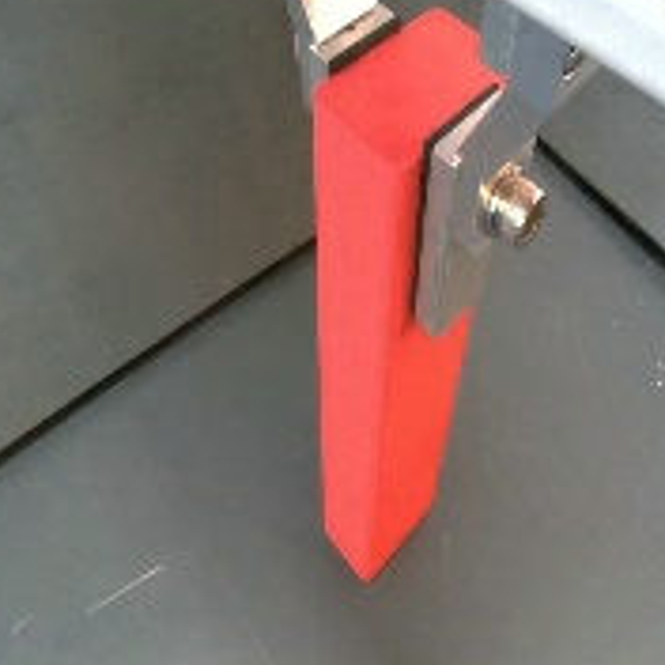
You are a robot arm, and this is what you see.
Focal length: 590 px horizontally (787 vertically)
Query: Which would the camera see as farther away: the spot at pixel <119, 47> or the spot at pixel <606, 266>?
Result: the spot at pixel <606, 266>
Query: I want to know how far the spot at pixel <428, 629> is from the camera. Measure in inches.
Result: 8.6 inches
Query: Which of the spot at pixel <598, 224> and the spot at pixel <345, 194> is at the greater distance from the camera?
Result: the spot at pixel <598, 224>
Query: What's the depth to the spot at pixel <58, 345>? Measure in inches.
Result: 10.0 inches
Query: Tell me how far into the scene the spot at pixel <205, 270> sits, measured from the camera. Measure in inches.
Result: 11.1 inches
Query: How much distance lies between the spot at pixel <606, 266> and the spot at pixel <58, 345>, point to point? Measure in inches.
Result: 10.6 inches
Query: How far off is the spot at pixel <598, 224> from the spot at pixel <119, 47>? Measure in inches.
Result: 10.0 inches
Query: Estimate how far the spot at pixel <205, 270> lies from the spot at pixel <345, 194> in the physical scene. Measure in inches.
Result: 6.3 inches
